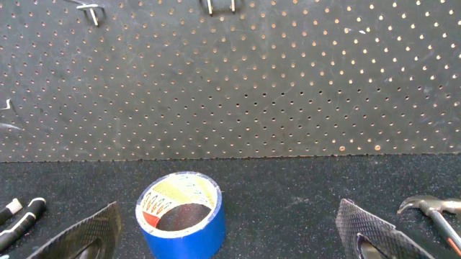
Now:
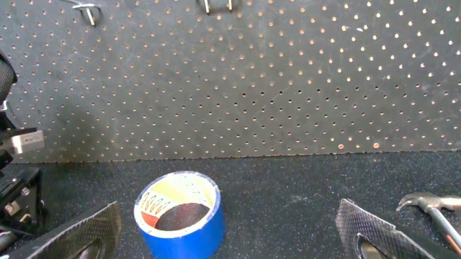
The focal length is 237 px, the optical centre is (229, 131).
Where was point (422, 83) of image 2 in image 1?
[424, 85]
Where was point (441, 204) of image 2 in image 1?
[443, 207]
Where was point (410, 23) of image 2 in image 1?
[412, 26]
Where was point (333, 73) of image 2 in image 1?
[335, 75]
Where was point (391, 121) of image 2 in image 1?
[393, 124]
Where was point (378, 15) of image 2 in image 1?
[381, 18]
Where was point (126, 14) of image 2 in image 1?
[129, 15]
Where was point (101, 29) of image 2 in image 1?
[105, 29]
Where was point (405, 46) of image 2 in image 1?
[408, 49]
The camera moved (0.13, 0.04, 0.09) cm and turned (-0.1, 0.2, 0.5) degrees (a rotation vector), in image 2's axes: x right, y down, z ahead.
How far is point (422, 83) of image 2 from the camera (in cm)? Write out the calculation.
In image 1: (424, 85)
Lens distortion: small
With the camera's turn undone = (424, 85) rotated by (0.1, -0.2, -0.5) degrees = (422, 83)
Disparity in x = 422 − 422 = 0 px, too small to triangulate
Depth ≈ 30.3 cm
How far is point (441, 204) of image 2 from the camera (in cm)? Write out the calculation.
In image 1: (443, 207)
Lens distortion: small
With the camera's turn undone = (443, 207) rotated by (0.1, -0.2, -0.5) degrees = (442, 204)
Disparity in x = 442 − 441 = 1 px, too small to triangulate
Depth ≈ 25.2 cm
